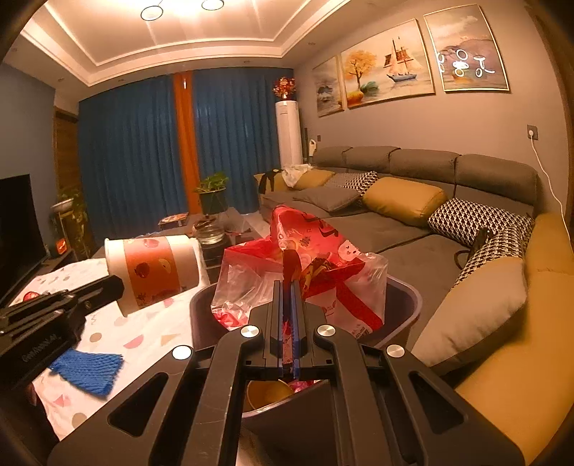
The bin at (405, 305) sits 8 in from the camera.
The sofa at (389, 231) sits 51 in from the camera.
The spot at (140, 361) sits 9 in from the camera.
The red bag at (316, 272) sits 6 in from the camera.
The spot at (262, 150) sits 132 in from the camera.
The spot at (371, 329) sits 6 in from the camera.
